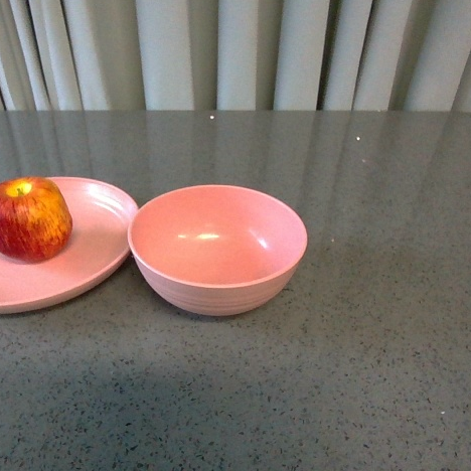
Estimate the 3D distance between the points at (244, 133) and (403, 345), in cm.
41.9
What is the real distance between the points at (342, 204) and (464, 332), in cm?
18.3
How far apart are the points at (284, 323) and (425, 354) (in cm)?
9.6
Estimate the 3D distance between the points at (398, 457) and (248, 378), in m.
0.090
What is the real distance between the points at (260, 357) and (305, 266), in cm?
11.1
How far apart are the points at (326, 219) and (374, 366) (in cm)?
18.1
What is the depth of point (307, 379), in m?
0.256
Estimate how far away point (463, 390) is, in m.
0.250
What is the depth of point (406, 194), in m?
0.455
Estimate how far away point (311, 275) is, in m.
0.337
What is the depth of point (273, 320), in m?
0.297
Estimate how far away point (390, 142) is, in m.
0.588
